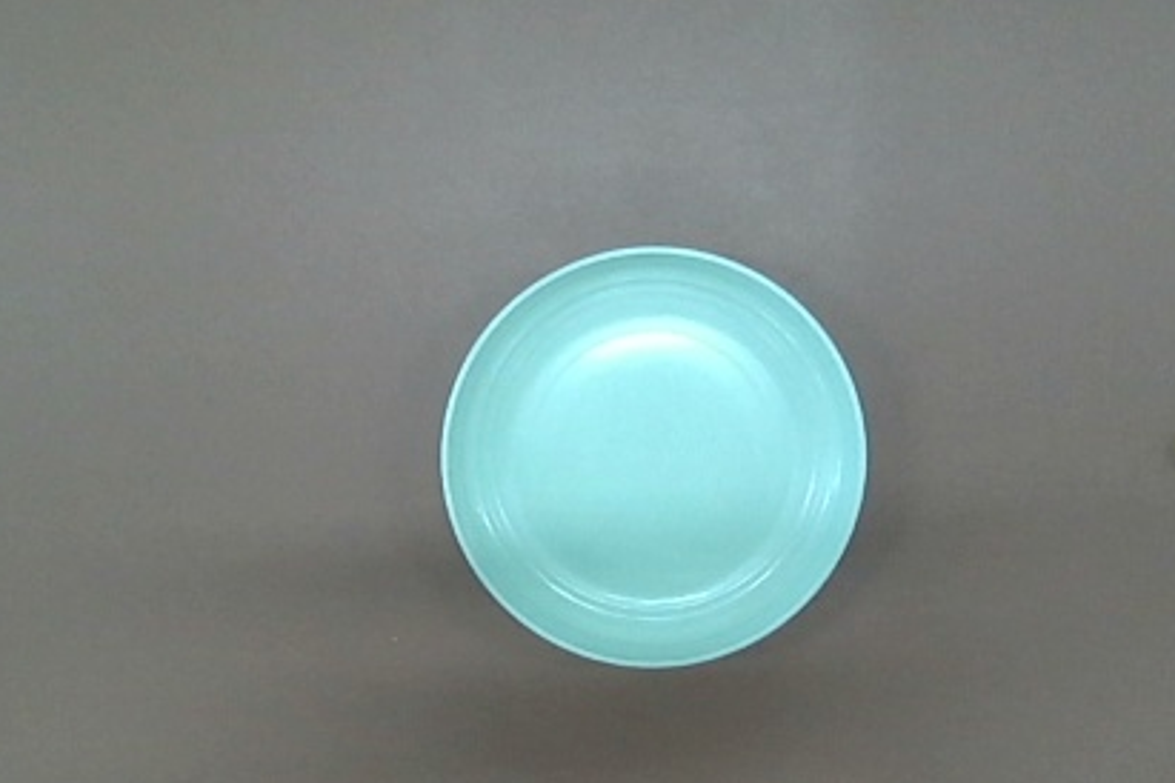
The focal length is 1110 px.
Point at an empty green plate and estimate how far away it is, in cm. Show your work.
Location: (658, 458)
Endpoints: (441, 457), (867, 457)
Size in the image = 867 - 441 = 426 px
Actual size ≈ 19.7 cm
Distance from the camera = focal length × actual size / size in the image = 1110 × 19.7 / 426 = 51.3 cm
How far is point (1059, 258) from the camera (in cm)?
52.0
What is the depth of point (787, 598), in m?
0.524
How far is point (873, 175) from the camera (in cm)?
51.7
